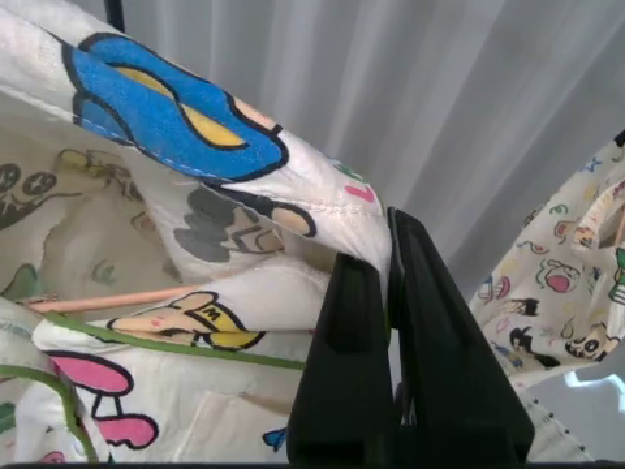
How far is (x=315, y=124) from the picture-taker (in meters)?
1.293

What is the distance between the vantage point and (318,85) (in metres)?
1.195

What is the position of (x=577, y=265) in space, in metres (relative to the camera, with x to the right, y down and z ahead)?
(0.301, 0.035, 0.458)

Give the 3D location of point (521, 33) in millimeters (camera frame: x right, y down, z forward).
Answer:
(437, -422, 852)

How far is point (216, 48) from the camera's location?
1.255 meters

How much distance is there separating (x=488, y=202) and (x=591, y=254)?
83.8 centimetres

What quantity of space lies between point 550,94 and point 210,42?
0.940 meters

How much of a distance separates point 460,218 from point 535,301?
31.66 inches

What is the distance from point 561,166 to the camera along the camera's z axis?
0.983m

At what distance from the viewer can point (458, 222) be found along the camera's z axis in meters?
1.247

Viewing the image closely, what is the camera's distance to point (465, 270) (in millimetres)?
1352

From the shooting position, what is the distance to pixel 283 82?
4.089ft

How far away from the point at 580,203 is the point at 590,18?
18.06 inches

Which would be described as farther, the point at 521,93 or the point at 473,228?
the point at 473,228

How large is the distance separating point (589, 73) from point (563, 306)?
64.6 centimetres

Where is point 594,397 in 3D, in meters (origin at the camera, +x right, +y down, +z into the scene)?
(0.987, 0.574, 1.400)

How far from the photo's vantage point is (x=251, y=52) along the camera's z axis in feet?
4.021

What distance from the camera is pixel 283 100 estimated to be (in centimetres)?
129.0

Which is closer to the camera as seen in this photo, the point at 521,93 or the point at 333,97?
the point at 521,93

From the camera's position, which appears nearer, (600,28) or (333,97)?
(600,28)

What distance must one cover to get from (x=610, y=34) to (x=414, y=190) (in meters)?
0.612
